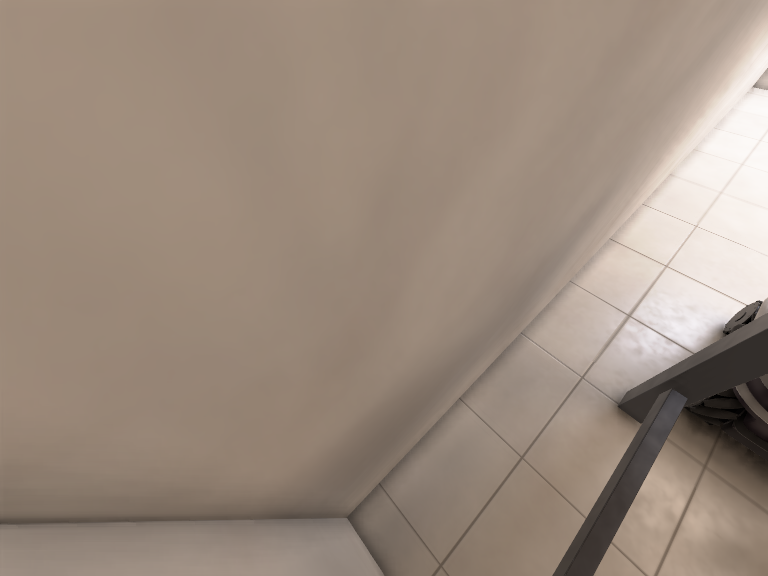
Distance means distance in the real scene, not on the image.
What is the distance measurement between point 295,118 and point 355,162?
1.15 inches

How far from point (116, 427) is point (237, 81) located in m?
0.123

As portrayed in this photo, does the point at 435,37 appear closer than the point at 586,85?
Yes

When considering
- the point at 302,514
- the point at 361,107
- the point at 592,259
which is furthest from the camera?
the point at 592,259

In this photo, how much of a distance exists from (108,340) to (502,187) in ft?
0.745

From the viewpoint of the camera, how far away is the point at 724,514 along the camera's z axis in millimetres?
671

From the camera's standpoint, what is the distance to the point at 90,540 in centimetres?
12.3

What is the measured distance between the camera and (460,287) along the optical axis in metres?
0.285

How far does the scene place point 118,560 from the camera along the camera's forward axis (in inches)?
5.03

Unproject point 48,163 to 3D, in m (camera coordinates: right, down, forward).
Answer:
(-0.067, -0.025, 0.061)

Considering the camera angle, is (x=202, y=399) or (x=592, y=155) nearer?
(x=202, y=399)

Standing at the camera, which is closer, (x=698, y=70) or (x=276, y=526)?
(x=276, y=526)

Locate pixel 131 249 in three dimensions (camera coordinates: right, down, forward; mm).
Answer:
(-66, -10, 80)

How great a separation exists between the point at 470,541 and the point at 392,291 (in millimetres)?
751

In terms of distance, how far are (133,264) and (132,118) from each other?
3.7 cm

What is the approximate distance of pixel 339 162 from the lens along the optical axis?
10.9 centimetres

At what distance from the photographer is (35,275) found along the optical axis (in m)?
0.070

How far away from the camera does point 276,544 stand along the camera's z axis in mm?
274

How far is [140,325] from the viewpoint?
9.4cm

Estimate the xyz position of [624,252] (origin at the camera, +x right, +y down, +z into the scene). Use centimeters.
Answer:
(90.3, -13.3, 114.0)

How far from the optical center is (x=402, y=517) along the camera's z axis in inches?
27.48

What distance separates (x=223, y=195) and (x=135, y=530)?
17.1cm

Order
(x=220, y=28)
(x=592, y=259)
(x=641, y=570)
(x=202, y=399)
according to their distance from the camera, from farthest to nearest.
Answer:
1. (x=592, y=259)
2. (x=641, y=570)
3. (x=202, y=399)
4. (x=220, y=28)
